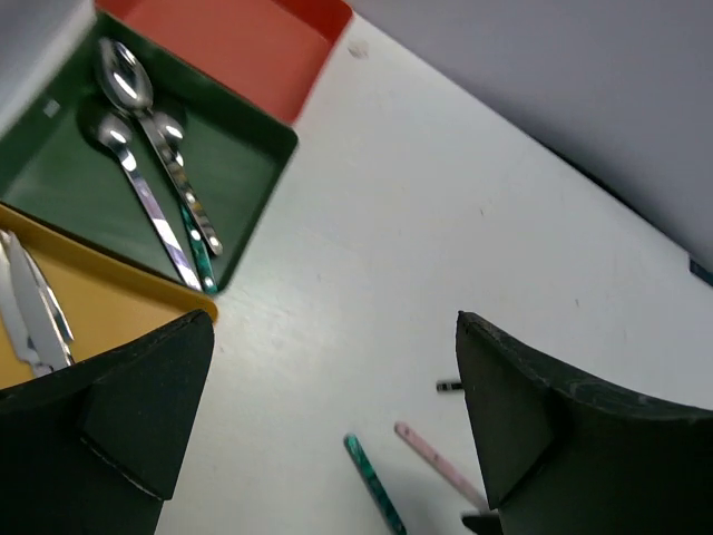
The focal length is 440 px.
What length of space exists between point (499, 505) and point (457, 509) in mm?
438

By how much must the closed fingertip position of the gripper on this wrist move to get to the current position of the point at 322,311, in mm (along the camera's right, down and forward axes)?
(-22, 25, 313)

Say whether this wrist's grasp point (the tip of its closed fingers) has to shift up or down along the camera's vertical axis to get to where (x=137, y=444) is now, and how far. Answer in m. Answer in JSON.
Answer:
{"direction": "down", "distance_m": 0.022}

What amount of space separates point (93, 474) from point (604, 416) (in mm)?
88

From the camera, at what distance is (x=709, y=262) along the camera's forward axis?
2.695 ft

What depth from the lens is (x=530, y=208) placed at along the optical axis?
2.088ft

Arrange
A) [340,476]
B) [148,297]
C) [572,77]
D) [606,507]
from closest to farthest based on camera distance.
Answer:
[606,507] < [148,297] < [340,476] < [572,77]

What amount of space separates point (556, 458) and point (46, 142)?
45.4 cm

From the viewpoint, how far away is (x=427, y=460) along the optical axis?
477 millimetres

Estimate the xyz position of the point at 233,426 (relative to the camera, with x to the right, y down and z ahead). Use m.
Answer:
(-0.106, 0.142, 0.401)

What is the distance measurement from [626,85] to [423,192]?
11.83 inches

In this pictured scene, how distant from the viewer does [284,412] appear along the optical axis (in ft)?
1.388

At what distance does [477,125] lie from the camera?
0.624 m

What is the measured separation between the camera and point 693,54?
1.651 ft

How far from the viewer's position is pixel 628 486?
59 millimetres

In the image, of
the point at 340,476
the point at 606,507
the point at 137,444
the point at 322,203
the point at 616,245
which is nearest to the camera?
the point at 606,507

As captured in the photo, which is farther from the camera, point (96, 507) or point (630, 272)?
point (630, 272)

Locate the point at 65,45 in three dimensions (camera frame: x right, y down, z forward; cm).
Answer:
(-26.7, -21.4, 40.9)

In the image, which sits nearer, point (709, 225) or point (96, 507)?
point (96, 507)

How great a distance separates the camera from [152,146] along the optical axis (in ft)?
1.377

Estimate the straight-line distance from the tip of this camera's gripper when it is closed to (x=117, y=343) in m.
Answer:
0.300

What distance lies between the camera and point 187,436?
0.128 metres

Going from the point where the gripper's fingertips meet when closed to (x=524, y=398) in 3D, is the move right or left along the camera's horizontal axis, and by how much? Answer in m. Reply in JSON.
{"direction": "right", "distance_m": 0.042}

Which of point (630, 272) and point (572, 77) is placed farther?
point (630, 272)

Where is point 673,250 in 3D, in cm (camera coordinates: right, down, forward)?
(58.6, -3.9, 77.9)

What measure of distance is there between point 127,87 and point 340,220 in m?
0.242

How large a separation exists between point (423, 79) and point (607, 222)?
38.6cm
